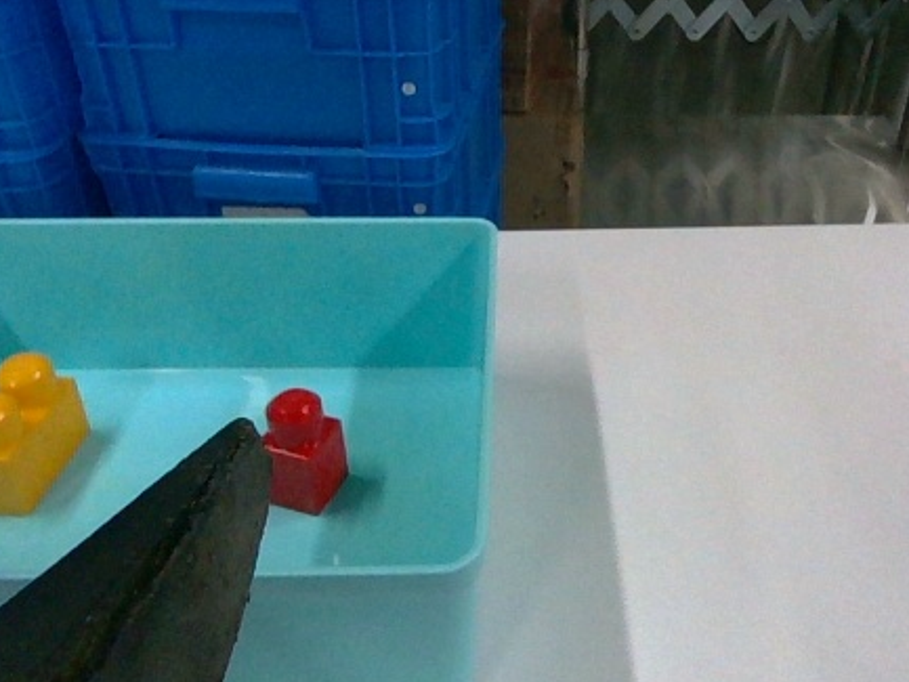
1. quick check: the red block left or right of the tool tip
Left.
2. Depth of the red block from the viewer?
39.2 centimetres.
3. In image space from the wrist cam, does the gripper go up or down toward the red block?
Down.
